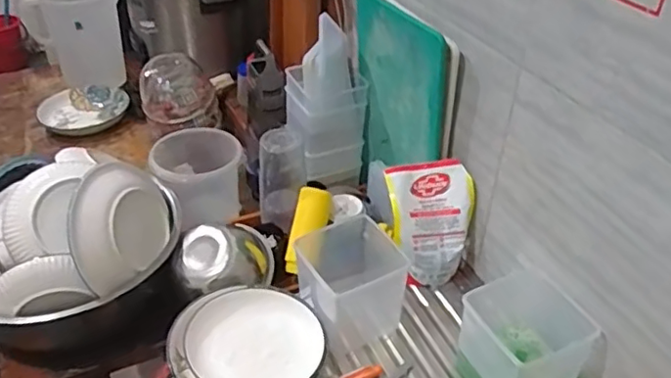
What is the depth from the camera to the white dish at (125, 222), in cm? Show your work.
Edges: (103, 163), (103, 298)
Actual size parallel to the image plane ≈ 21.1 cm
Size in pixels = 298 - 163 = 135 px
Focal length ≈ 600 px
Distance = focal length × actual size / size in pixels = 600 × 21.1 / 135 = 93.8 cm
